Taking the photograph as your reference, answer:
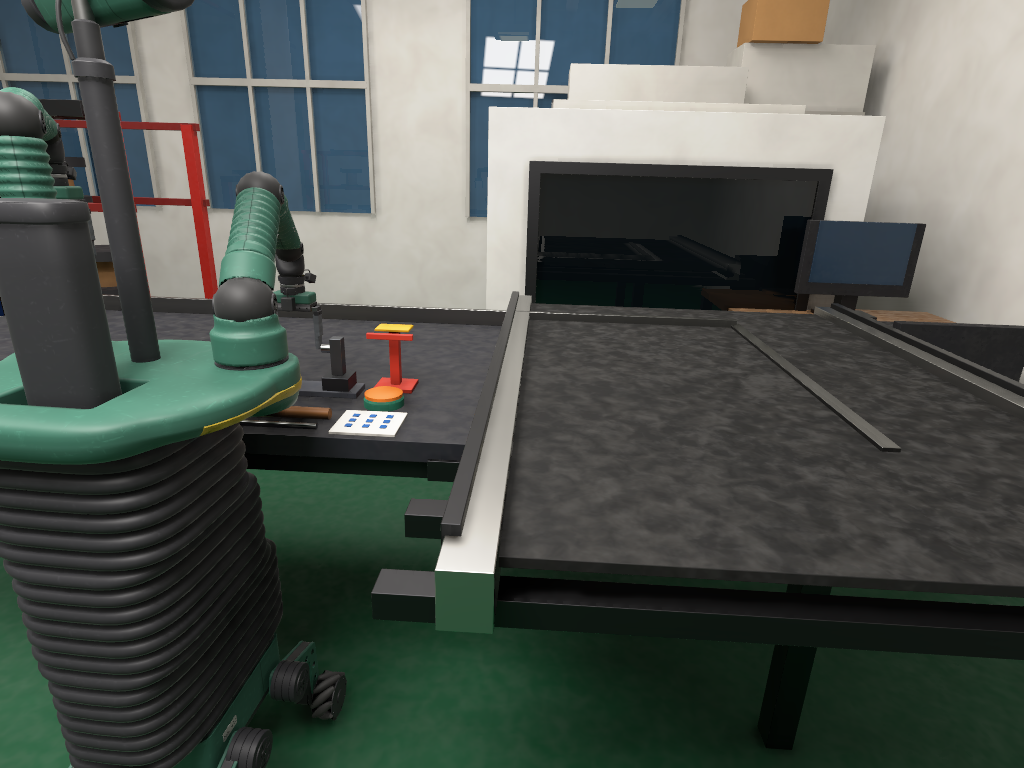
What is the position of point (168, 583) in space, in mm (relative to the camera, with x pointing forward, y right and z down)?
(1034, -595, 346)

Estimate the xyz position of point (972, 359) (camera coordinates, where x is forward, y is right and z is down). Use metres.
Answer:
(2.228, 1.718, -0.091)

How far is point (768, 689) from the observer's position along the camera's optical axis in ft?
5.224

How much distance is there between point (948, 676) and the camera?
1.847 meters

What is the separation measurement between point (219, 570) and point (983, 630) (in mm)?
1290

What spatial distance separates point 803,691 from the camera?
5.001 ft

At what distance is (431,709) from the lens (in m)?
1.681

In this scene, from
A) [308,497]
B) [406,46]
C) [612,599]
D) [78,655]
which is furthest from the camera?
[406,46]

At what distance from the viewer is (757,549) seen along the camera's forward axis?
2.969 feet

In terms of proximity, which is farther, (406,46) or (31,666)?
(406,46)

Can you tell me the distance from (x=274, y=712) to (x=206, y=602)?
0.723 meters

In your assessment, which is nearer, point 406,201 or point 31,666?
point 31,666

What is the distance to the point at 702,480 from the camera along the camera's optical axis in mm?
1109

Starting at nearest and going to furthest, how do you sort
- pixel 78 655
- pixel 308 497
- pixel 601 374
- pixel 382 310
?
1. pixel 78 655
2. pixel 601 374
3. pixel 382 310
4. pixel 308 497

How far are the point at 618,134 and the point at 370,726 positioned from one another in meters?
2.752

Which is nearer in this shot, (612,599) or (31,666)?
(612,599)

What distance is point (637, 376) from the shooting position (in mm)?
1684

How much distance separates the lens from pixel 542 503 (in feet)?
3.330

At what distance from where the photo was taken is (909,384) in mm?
1683

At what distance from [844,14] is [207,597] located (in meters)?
5.792

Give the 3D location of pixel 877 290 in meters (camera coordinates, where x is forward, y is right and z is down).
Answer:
(3.001, 1.837, -0.470)

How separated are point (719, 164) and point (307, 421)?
100.13 inches

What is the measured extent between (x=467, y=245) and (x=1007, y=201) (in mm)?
4056
